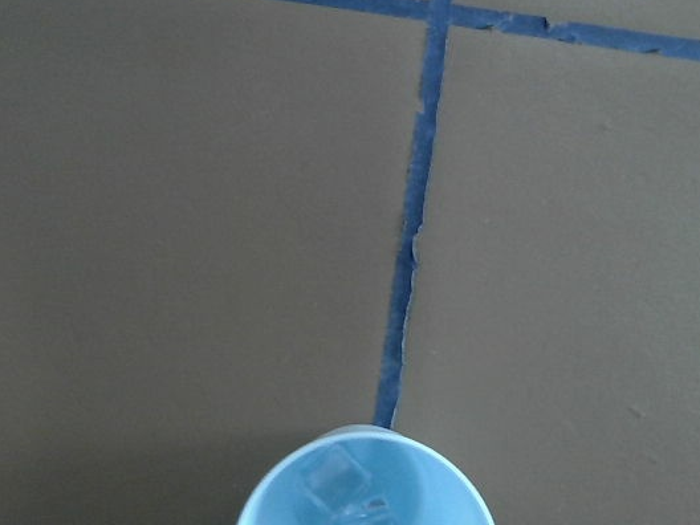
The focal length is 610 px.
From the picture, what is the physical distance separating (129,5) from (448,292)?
0.188 meters

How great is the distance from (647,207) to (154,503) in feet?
0.805

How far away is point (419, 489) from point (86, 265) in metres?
0.167

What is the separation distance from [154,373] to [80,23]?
0.513 ft

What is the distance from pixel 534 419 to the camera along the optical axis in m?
0.257

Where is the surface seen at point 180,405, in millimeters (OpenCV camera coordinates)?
(-71, 60, 257)

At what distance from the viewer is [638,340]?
0.858 ft

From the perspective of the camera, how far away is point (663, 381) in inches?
10.22

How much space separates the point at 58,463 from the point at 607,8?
0.309m

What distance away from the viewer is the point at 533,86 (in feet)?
0.895

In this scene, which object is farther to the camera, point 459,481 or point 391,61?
point 391,61

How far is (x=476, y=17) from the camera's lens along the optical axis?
27.6 cm

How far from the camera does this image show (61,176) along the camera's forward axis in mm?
266

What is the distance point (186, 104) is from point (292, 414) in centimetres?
14.1

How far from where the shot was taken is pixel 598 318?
262mm

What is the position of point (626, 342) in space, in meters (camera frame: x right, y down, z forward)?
(0.119, 0.035, 0.261)

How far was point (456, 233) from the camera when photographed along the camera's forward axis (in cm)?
26.5

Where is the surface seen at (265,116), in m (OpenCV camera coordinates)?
(-0.037, -0.064, 0.270)

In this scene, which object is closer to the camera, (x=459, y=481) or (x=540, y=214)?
(x=459, y=481)

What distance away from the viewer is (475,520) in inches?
7.47
